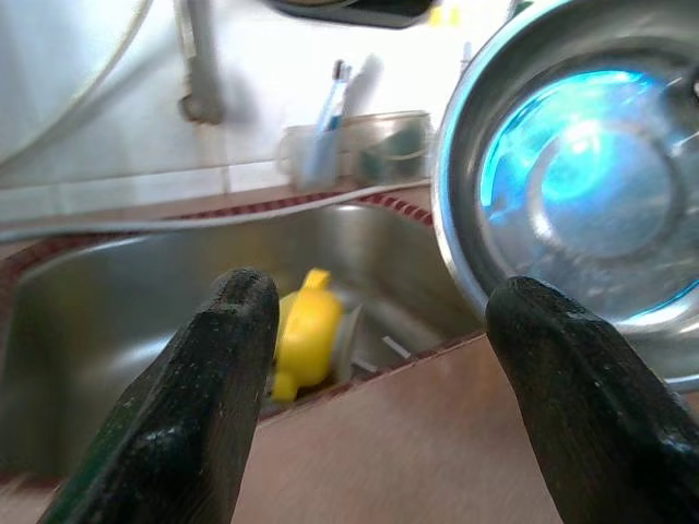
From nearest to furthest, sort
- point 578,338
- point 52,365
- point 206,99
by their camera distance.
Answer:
point 578,338 < point 52,365 < point 206,99

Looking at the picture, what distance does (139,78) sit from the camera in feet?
1.59

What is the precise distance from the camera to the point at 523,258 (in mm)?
170

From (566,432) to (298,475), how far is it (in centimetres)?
14.6

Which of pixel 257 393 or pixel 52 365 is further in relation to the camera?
pixel 52 365

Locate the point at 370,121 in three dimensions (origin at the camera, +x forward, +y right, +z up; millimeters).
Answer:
(560, 23, 174)

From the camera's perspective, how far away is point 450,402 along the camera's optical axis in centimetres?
22.7

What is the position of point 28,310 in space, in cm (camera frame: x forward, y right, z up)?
(36.5, -26.9, -4.4)

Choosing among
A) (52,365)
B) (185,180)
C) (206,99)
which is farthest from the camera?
(185,180)

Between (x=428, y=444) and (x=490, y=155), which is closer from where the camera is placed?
(x=490, y=155)

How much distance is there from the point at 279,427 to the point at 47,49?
45.3 cm

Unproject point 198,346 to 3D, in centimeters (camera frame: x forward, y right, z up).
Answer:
(6.6, -2.3, -1.3)

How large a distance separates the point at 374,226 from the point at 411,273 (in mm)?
81

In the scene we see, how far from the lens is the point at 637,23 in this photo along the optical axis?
0.16 m

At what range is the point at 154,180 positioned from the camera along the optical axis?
534 millimetres

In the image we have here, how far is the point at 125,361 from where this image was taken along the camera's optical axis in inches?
18.71

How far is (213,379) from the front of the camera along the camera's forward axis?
0.202ft

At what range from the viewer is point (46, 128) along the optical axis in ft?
1.49

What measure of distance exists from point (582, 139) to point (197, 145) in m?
0.48

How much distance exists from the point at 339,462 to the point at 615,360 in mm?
154

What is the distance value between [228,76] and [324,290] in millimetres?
289

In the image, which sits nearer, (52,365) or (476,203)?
(476,203)

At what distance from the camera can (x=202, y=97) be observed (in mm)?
466
